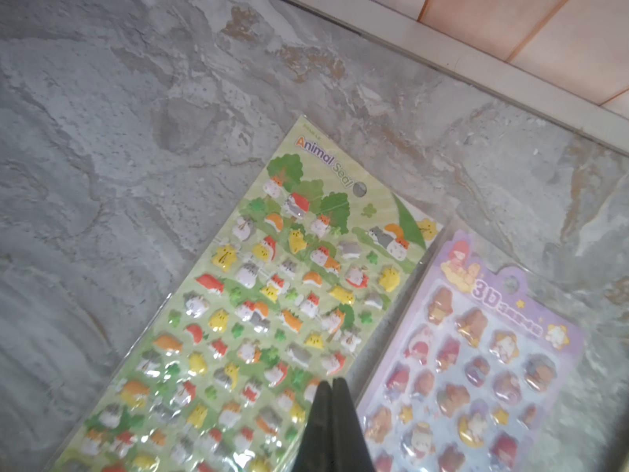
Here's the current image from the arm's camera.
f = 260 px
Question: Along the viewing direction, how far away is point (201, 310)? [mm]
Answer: 144 millimeters

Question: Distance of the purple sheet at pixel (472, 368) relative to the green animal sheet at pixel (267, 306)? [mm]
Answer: 118 millimeters

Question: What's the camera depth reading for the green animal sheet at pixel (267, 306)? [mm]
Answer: 144 millimeters

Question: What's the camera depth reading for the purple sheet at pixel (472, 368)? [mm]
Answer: 140 millimeters

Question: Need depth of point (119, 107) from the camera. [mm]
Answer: 152 millimeters

